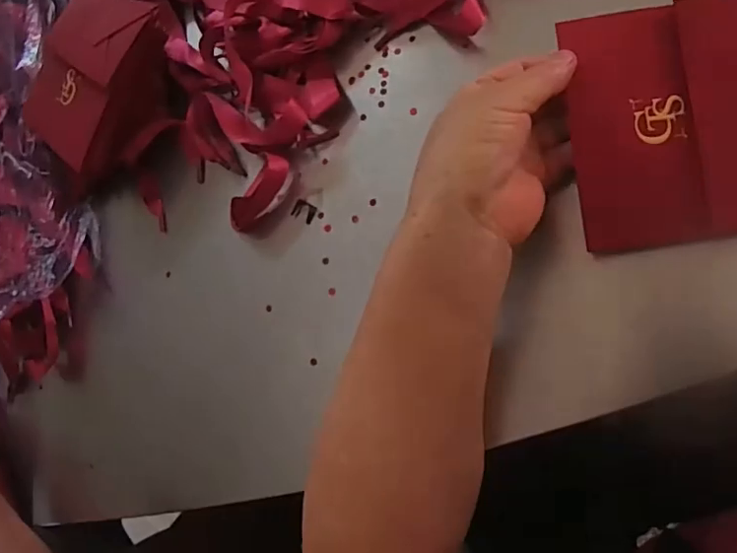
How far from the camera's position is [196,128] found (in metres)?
0.464

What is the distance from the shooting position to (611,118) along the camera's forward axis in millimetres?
303

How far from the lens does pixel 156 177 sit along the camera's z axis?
1.669 ft

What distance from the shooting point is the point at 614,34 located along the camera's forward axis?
0.988 ft

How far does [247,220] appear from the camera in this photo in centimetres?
44.2

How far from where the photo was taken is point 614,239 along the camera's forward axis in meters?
0.307

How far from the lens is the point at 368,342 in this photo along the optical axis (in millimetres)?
302

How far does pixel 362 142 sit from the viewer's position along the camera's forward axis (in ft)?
1.368

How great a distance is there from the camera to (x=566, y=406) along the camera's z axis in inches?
13.16
